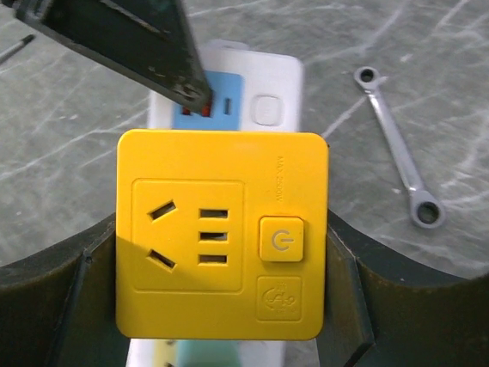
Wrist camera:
Quick check: the yellow plug at <222, 190> wider than 3 cm? -> yes
Which of the wrench and the yellow plug at <222, 190> is at the front, depth-wise? -> the yellow plug
